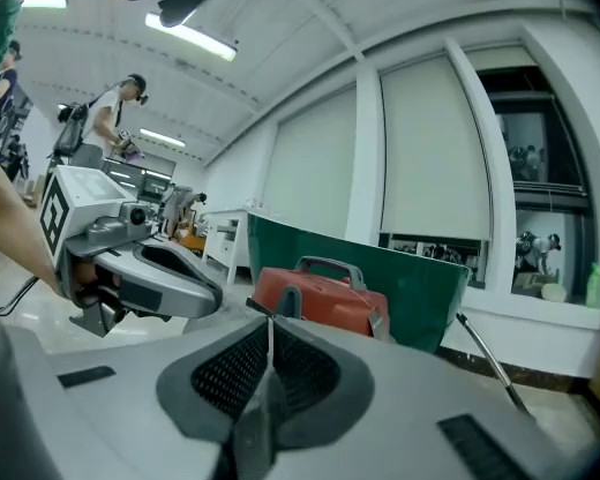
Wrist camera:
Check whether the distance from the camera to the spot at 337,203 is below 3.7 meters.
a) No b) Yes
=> b
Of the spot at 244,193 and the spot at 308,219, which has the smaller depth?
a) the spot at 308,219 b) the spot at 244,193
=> a
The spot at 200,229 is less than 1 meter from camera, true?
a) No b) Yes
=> a
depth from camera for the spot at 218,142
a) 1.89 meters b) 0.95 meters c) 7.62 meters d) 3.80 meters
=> d
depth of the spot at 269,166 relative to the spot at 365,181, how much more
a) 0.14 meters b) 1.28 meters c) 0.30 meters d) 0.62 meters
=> b
